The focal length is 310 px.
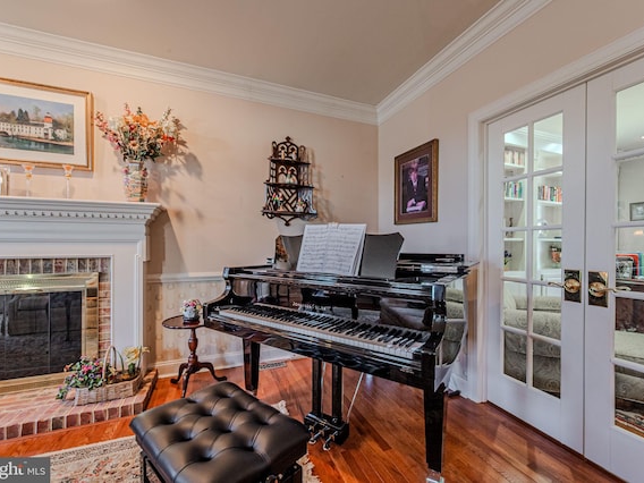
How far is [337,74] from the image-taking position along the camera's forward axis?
2891 mm

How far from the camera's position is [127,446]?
73.1 inches

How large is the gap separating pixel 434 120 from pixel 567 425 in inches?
94.8

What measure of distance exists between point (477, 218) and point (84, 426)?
310 cm

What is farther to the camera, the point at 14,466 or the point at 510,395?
the point at 510,395

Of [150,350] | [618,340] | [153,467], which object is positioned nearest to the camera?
[153,467]

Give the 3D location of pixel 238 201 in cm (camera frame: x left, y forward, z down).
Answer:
(84, 312, -41)

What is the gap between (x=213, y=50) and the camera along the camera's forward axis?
8.63ft

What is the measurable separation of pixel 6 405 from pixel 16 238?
1.16 m

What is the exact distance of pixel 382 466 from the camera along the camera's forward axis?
1626 mm

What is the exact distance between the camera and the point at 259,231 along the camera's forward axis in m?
3.19

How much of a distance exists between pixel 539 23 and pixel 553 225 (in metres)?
1.25

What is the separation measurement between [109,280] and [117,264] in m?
0.15

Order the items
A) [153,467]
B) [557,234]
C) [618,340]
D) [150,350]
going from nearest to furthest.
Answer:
[153,467]
[618,340]
[557,234]
[150,350]

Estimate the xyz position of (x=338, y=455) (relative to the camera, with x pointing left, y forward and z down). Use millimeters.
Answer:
(-96, 1719, 1207)

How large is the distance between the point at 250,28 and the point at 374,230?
2.34 m

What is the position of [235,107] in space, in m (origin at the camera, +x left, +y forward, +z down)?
(0.86, 3.10, -1.35)

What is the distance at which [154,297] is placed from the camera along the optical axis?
112 inches

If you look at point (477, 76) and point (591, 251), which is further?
point (477, 76)

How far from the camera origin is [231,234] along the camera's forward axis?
10.2 feet

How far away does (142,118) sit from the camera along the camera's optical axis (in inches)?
104

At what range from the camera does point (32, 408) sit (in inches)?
85.0

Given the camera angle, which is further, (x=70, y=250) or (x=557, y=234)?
(x=70, y=250)
